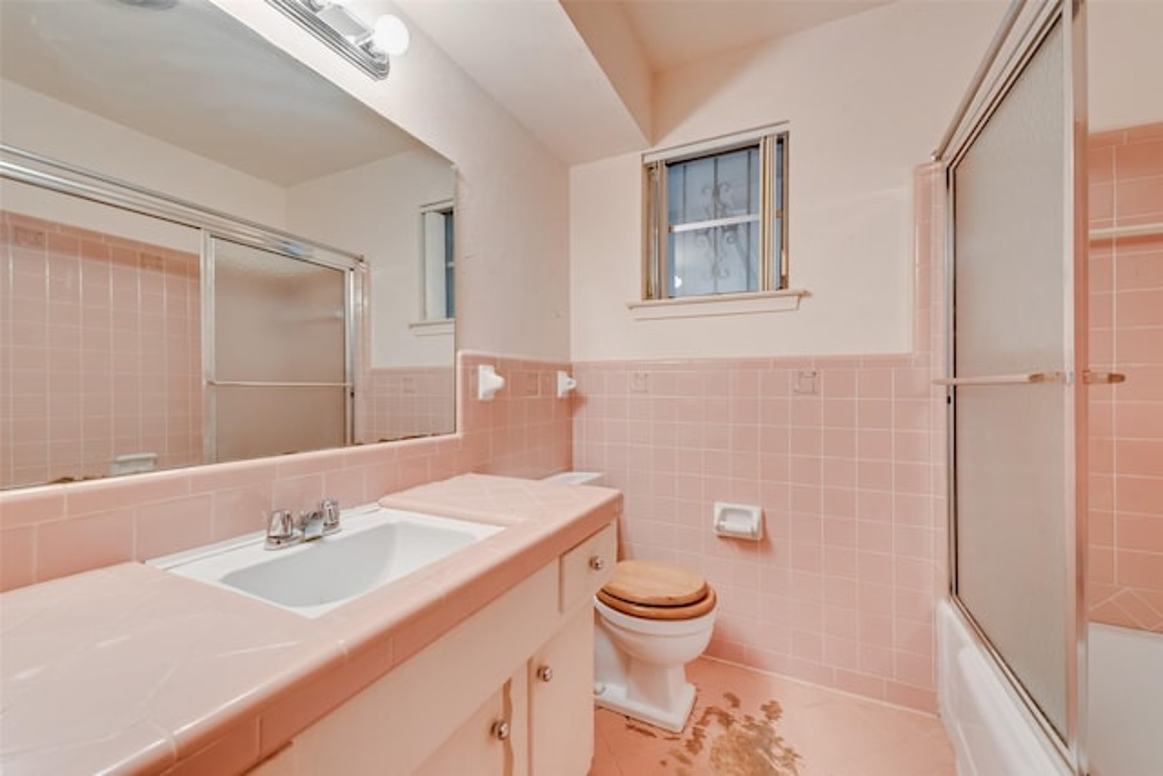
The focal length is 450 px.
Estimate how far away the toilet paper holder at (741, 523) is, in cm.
180.1
